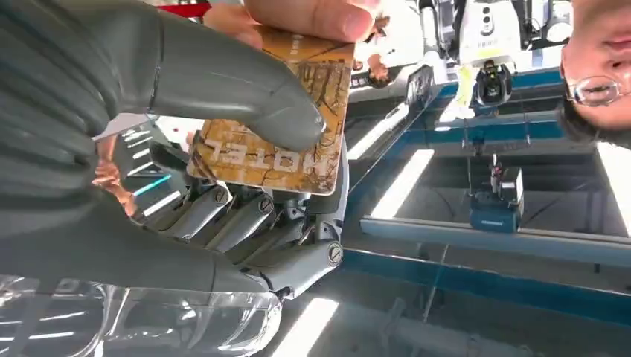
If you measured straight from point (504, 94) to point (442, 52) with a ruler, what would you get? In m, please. 0.49
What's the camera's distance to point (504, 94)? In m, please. 2.02
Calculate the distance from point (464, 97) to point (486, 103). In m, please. 0.24
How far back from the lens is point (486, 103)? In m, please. 2.10
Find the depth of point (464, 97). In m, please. 1.97
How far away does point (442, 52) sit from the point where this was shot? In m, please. 1.95
